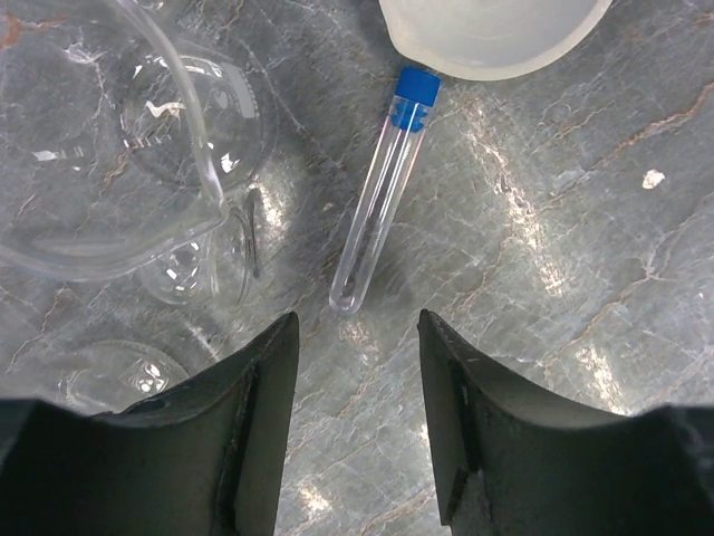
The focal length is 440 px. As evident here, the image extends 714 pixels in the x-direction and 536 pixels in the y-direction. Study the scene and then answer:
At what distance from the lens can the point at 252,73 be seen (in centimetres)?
13.9

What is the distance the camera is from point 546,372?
17.6cm

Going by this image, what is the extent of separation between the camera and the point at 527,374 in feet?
0.577

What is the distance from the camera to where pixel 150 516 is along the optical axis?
0.178 feet

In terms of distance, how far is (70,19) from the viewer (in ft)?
0.440

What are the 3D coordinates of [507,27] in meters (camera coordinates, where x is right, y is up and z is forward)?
(0.039, 0.066, 0.119)

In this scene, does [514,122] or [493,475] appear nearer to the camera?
[493,475]

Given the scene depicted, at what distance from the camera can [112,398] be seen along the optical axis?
0.181 m

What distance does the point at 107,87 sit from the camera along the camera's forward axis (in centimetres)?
14.0

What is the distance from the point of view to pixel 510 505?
0.211 ft

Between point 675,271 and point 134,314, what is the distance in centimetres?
20.5

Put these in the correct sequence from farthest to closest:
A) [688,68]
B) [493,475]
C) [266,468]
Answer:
[688,68] > [266,468] > [493,475]

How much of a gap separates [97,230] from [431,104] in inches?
4.90

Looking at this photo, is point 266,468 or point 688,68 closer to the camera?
point 266,468

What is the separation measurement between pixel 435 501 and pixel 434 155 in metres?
0.154

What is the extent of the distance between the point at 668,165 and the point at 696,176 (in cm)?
1.1

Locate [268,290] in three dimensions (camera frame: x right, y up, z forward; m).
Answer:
(-0.036, -0.008, 0.164)

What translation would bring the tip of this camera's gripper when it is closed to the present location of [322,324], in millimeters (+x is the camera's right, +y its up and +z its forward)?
(-14, -2, 19)

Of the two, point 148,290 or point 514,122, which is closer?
point 514,122

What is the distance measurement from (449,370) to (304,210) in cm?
8.1

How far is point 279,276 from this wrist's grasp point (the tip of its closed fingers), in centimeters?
3.6

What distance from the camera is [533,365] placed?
0.573 ft

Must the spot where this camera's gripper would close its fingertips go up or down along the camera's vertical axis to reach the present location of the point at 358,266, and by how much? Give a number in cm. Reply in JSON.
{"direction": "up", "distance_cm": 2.0}

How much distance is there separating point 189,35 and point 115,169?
2.02 inches

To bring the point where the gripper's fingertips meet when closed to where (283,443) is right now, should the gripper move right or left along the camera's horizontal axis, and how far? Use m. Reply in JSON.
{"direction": "left", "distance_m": 0.021}

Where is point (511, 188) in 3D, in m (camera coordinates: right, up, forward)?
(0.051, 0.028, 0.151)

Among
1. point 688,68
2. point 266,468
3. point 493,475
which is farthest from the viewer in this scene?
point 688,68
